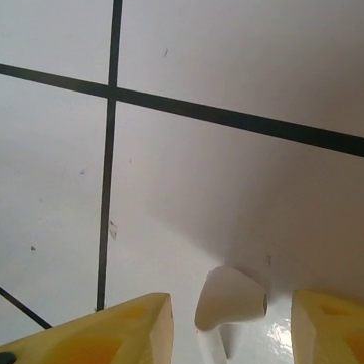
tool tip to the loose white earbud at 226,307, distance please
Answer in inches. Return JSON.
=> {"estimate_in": 0.2}
